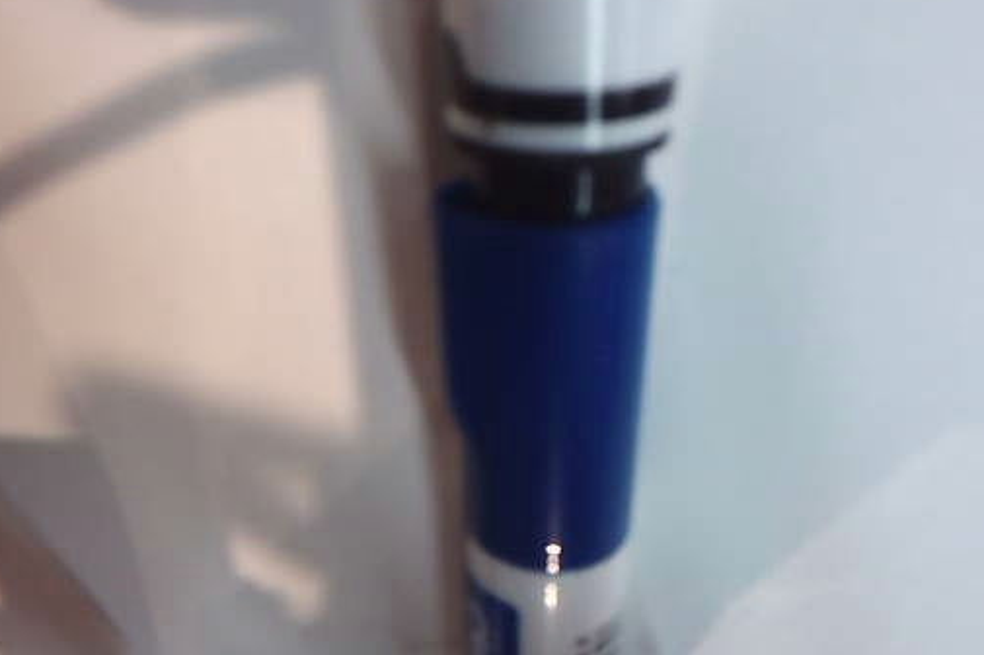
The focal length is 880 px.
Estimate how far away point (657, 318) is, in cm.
8.0
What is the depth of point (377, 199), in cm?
7.7
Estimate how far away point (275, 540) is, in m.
0.099
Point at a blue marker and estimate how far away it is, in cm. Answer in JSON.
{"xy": [556, 0], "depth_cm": 6.0}
